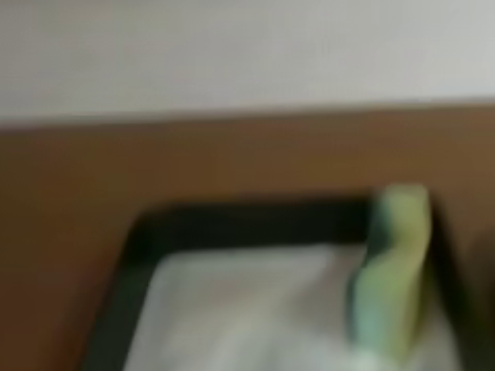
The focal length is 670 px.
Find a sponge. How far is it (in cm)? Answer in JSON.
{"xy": [380, 289], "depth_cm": 33.2}
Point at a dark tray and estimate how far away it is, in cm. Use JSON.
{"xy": [180, 227], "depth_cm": 43.1}
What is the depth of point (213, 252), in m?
0.437
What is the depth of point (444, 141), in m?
0.572
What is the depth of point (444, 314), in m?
0.373
